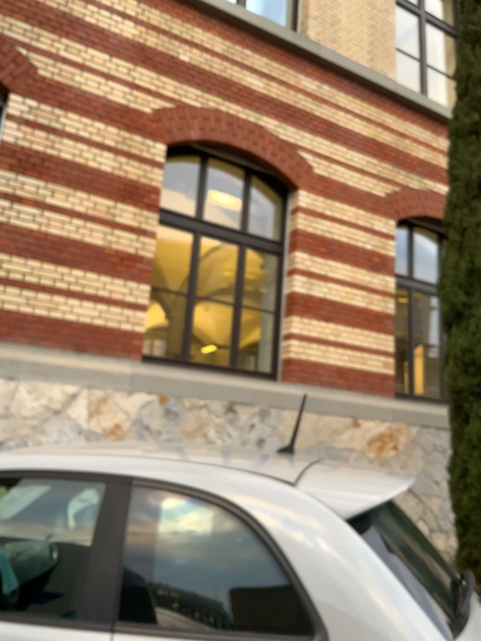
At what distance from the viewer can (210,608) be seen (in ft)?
7.11

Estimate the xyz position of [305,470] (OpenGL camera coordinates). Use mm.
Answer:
(196, -467, -1612)

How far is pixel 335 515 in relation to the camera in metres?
1.45

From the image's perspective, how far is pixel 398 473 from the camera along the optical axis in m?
1.65

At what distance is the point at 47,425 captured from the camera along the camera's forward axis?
14.9 feet

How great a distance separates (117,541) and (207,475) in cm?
30

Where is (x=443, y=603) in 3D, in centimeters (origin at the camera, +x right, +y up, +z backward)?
(57, -81, -152)

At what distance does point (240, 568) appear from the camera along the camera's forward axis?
2.13 metres

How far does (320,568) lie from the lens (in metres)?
1.35

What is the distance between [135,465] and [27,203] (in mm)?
4025

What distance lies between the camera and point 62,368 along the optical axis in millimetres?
4738

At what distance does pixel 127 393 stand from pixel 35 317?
3.46 feet

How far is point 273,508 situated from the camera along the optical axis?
4.79 feet

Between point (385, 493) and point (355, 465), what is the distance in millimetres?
161

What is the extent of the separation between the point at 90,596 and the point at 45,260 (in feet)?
13.0

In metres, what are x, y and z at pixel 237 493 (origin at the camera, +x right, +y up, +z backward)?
(0.00, -0.50, -1.50)

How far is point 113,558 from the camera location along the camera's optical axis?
1460 millimetres
